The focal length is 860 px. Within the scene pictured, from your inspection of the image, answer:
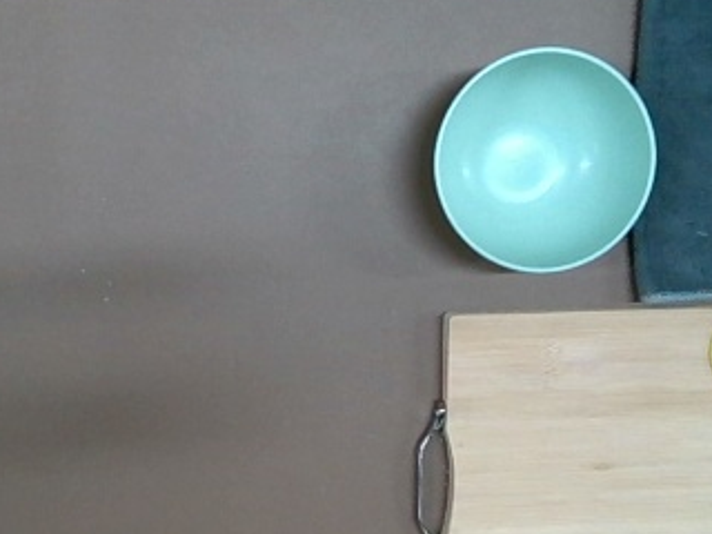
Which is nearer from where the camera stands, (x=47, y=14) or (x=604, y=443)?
(x=47, y=14)

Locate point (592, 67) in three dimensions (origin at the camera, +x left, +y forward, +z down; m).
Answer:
(-0.141, 0.544, -0.120)

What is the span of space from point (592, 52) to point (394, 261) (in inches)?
7.32

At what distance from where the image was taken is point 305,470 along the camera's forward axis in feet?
1.929

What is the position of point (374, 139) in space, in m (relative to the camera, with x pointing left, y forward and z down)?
(-0.011, 0.571, -0.083)

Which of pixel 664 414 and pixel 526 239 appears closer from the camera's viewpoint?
pixel 526 239

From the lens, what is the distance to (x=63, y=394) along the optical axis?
0.560 metres

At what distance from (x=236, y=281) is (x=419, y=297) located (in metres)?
0.122

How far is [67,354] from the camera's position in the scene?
0.558 meters

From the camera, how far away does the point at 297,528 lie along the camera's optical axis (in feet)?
1.940

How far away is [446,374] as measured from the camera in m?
0.584

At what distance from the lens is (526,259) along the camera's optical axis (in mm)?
554

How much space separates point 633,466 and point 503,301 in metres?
0.143

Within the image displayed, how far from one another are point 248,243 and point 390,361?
12.5 centimetres

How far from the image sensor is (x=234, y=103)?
1.826 feet

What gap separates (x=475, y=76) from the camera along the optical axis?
528 mm

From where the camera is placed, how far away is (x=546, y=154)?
577mm

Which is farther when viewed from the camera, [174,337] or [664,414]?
[664,414]

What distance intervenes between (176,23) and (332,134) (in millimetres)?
123

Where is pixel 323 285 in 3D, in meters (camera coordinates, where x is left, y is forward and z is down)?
(0.023, 0.577, 0.013)

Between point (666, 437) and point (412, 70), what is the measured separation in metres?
0.300
